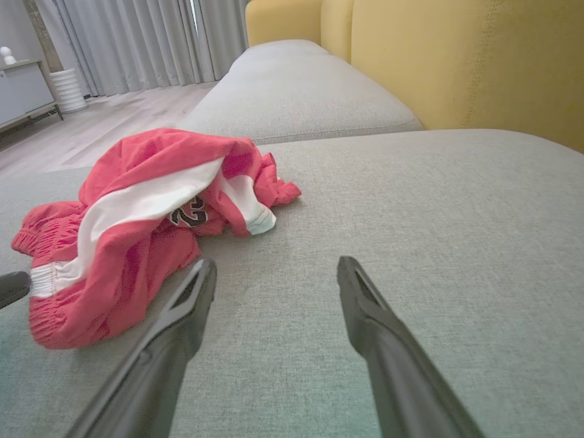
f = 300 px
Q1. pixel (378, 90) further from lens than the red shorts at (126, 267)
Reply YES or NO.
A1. YES

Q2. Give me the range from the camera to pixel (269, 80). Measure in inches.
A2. Roughly 36.5 inches

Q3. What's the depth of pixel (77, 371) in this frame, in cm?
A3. Roughly 15.9 centimeters

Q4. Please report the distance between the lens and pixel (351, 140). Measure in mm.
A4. Roughly 433 millimeters

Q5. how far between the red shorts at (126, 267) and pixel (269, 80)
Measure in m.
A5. Roughly 0.875 meters

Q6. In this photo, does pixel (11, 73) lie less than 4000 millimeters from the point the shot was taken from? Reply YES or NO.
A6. YES

